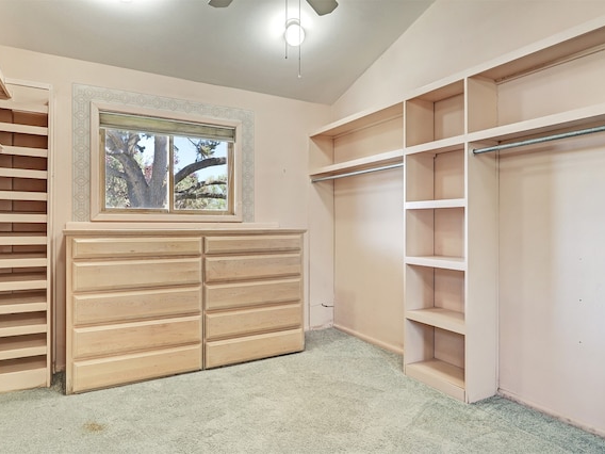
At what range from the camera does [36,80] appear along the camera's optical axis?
9.18ft

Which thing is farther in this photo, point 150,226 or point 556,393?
point 150,226

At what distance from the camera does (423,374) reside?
8.84 feet

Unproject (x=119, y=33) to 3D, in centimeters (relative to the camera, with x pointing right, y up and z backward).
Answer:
(-132, 140, -276)

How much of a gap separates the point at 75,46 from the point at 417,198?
2756 millimetres

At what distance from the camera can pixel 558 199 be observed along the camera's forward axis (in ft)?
7.30

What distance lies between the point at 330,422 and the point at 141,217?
214 cm

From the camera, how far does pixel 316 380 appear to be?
2.70 metres

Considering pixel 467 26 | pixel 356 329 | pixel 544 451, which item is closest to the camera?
pixel 544 451

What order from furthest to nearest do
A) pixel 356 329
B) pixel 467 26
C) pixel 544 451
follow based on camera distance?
pixel 356 329, pixel 467 26, pixel 544 451

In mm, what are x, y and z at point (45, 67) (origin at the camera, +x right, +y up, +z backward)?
(-1908, 1181, -2822)

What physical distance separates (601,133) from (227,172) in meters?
2.78

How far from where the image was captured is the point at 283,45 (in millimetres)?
3195

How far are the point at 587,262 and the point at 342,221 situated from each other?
88.4 inches

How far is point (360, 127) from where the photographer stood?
370 centimetres

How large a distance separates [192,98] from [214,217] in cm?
107

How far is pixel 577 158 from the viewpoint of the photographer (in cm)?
214

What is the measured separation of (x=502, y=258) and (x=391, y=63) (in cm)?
191

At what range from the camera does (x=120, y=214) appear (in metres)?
3.07

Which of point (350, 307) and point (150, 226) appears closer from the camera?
point (150, 226)

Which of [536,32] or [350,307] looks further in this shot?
[350,307]

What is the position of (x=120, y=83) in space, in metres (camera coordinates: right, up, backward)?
(-1.47, 1.16, -3.08)

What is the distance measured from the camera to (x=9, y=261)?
2.44m
